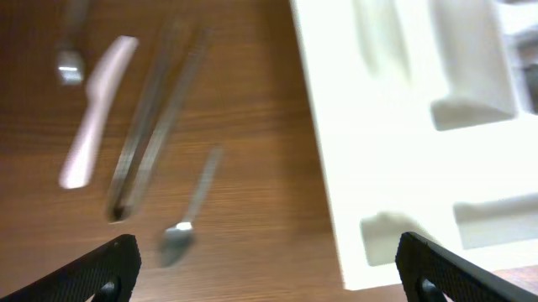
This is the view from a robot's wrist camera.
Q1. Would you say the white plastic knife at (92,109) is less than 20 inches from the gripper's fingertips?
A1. yes

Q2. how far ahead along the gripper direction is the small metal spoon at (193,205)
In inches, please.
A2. about 6.3 inches

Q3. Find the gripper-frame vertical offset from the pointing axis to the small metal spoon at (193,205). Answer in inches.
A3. down 4.1 inches

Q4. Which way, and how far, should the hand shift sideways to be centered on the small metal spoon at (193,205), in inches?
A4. left 3.1 inches

